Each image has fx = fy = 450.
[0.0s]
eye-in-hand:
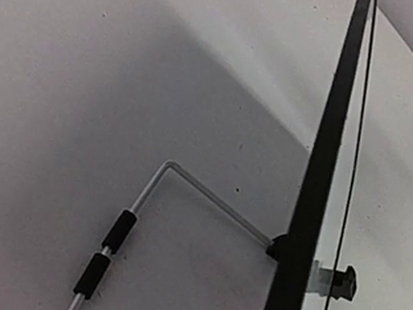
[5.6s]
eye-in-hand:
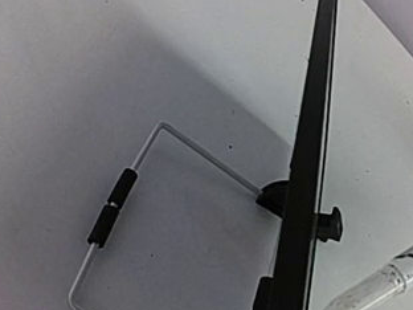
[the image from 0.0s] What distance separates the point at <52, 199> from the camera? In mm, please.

261 millimeters

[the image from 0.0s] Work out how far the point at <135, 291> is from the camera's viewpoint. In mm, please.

257 millimeters

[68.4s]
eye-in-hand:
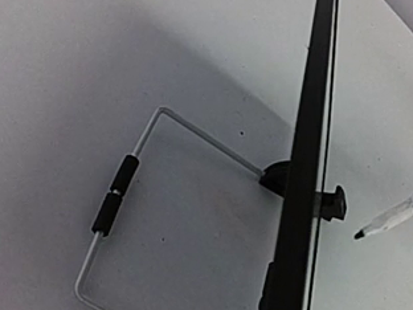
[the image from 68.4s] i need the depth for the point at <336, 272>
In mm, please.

333 millimeters

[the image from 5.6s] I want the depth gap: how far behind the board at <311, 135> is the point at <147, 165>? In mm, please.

228 millimeters

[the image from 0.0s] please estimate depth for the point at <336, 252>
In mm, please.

358 millimeters

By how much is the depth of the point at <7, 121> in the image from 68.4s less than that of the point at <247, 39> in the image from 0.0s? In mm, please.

176 millimeters

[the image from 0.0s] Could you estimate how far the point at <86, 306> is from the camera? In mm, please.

238 millimeters

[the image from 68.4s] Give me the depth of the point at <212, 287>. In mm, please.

279 millimeters

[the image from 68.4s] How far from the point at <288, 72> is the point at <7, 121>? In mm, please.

282 millimeters

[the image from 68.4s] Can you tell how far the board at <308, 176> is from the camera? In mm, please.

83 millimeters

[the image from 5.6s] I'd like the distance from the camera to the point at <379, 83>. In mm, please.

586 millimeters

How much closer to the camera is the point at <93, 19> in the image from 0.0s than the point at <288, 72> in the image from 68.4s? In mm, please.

96 millimeters

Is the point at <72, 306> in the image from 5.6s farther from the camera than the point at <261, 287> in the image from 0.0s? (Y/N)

N

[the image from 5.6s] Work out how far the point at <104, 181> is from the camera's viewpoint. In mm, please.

299 millimeters

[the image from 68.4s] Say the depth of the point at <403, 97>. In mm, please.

551 millimeters

